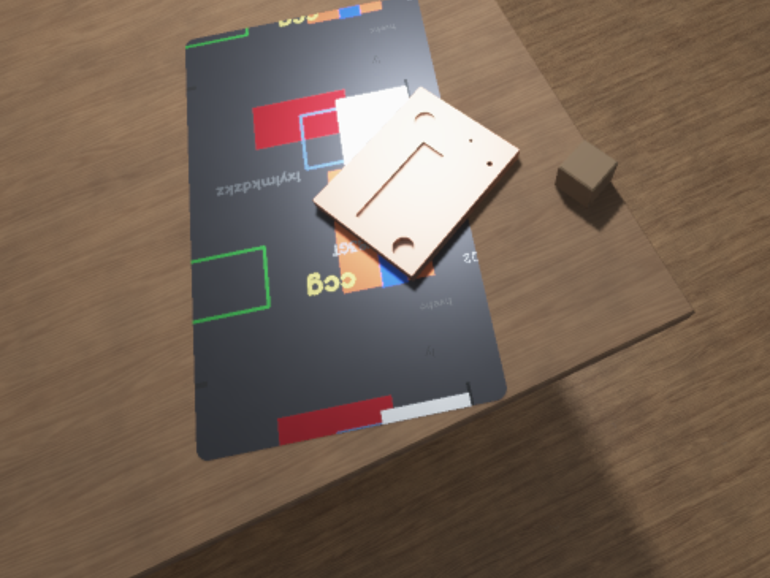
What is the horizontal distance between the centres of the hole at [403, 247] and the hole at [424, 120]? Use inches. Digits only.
5.0
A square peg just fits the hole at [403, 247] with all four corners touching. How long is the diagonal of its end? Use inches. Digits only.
0.8
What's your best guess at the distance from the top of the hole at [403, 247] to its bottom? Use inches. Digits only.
0.3
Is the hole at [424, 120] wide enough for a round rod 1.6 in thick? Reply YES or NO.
NO
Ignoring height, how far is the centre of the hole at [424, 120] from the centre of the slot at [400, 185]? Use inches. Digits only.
2.8
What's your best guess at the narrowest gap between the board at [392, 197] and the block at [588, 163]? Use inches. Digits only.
1.7
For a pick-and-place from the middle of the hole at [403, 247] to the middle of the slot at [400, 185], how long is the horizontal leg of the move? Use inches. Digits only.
2.4
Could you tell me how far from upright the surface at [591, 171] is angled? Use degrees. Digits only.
90
